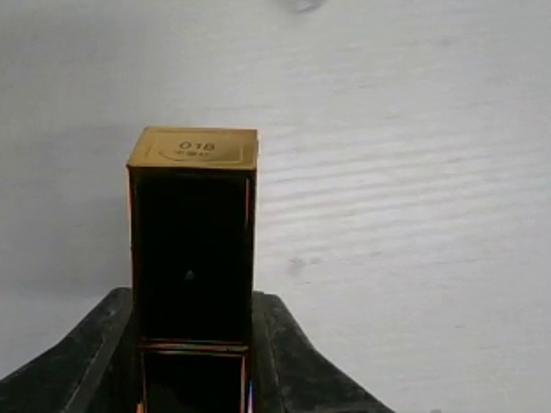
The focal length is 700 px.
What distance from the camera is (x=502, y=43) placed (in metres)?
0.21

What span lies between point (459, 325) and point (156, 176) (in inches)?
5.65

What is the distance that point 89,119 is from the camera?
0.19 m

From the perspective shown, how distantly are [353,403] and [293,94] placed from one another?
0.418 ft

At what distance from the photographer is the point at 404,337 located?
23.0 cm

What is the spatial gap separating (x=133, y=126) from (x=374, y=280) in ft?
0.29

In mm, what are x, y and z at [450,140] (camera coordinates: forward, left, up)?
(214, -52, 20)

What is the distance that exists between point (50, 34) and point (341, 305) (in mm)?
119

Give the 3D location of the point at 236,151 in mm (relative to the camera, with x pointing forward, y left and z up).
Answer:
(130, 7, 10)

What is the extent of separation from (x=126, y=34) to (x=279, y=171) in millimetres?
58

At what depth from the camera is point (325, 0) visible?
195 mm

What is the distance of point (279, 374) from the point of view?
96mm

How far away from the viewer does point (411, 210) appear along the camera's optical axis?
21.8 cm

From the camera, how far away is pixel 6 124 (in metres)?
0.19

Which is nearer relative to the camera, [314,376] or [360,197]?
[314,376]

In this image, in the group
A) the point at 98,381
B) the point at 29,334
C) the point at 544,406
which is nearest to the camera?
the point at 98,381

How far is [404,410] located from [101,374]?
0.17 metres

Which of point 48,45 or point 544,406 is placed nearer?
point 48,45

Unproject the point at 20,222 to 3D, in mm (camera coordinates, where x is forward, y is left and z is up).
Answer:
(196, 74, -5)

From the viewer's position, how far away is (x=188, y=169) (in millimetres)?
123

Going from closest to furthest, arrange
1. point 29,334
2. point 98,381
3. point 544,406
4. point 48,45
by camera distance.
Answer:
point 98,381 → point 48,45 → point 29,334 → point 544,406

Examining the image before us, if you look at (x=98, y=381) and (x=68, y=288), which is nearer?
(x=98, y=381)

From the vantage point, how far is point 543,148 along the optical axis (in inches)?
8.66
